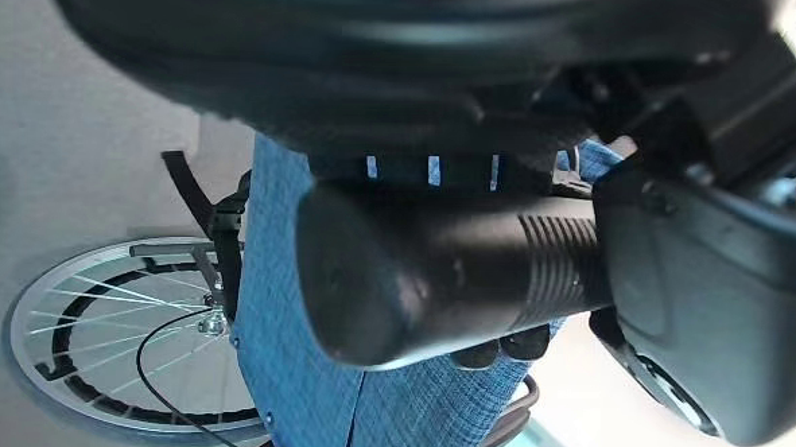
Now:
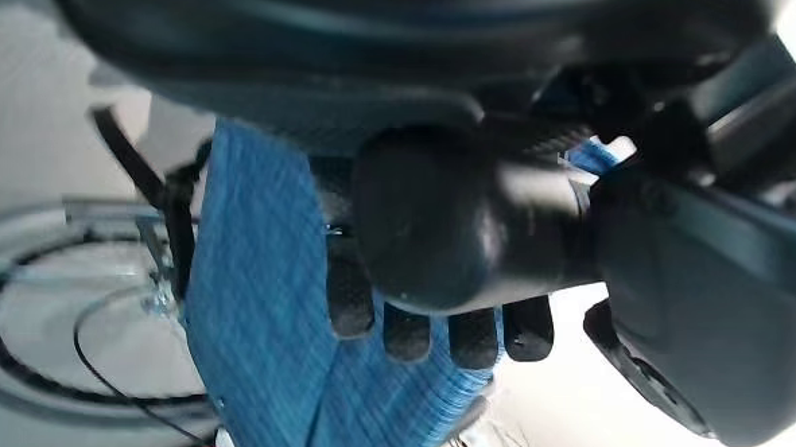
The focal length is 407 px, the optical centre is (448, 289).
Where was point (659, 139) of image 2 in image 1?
on the gripper
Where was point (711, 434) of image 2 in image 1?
on the gripper
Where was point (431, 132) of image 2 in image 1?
moved
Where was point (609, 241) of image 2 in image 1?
on the gripper
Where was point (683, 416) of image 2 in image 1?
on the gripper
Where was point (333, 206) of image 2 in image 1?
moved
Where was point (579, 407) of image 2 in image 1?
out of view
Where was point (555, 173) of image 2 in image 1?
on the gripper
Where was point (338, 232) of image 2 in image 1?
moved
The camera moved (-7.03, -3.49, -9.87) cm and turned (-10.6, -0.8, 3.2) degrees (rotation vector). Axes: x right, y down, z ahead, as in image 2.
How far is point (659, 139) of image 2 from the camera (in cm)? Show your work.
In image 1: it moves with the camera, so can't triangulate
Depth ≈ 6.2 cm
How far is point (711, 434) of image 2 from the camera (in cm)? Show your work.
In image 1: it moves with the camera, so can't triangulate
Depth ≈ 8.0 cm
